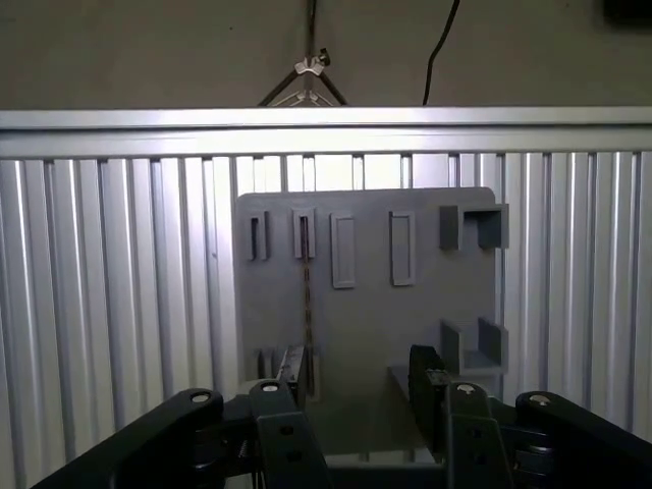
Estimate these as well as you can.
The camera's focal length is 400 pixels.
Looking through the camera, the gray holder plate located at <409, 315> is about 32.4cm away.
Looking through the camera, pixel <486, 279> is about 32.8cm away.
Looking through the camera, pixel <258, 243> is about 30.0cm away.
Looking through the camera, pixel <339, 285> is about 31.0cm away.
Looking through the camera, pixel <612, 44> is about 112.3cm away.
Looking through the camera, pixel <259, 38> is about 101.4cm away.
